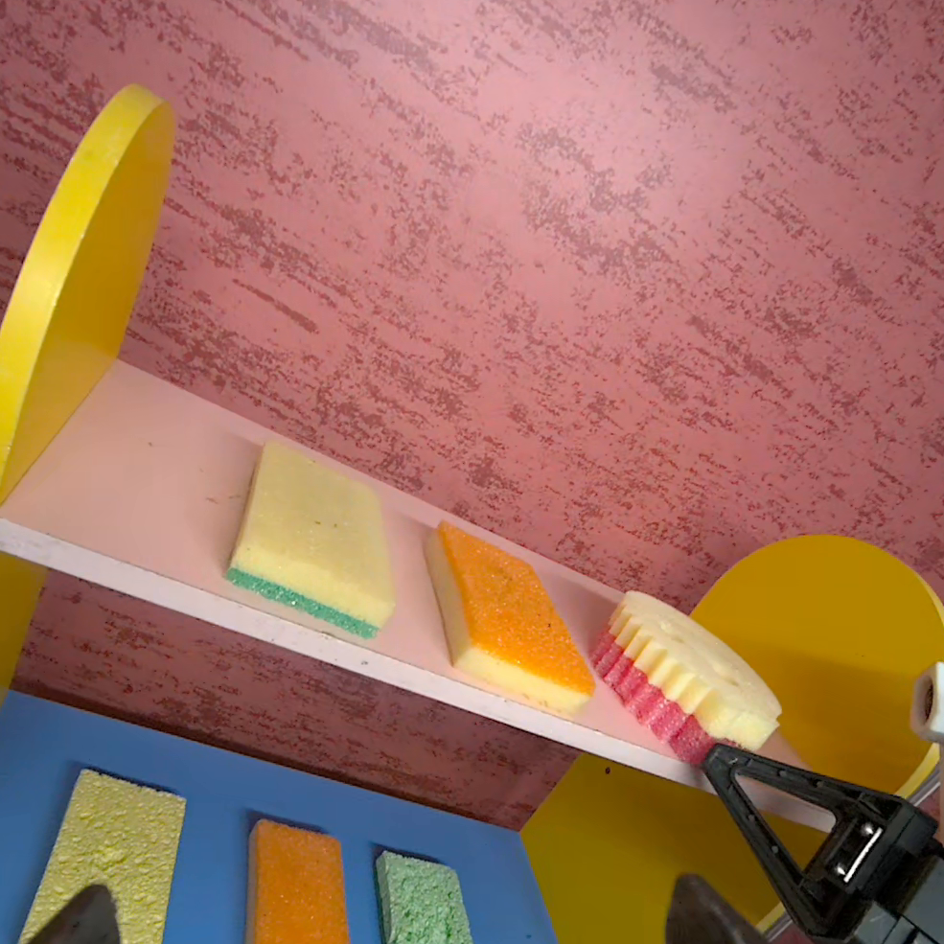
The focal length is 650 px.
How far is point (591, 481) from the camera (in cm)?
54.3
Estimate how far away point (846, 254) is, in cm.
47.9
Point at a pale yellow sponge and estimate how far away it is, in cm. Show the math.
Position in the image: (121, 826)
Opposite edges: (50, 857), (168, 896)
Apparent size = √((168 − 50)² + (896 − 857)²) = 124 px
Physical size ≈ 7.5 cm
Distance = focal length × physical size ÷ apparent size = 650 × 7.5 ÷ 124 = 39.3 cm
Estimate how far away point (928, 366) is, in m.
0.528
